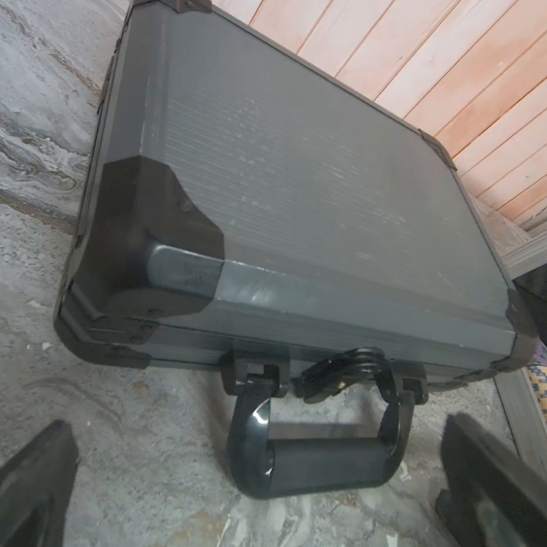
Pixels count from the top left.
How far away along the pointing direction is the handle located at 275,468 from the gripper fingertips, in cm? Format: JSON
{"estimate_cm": 5.5}
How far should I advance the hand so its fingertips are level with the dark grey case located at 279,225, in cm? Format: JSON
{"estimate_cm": 9.4}
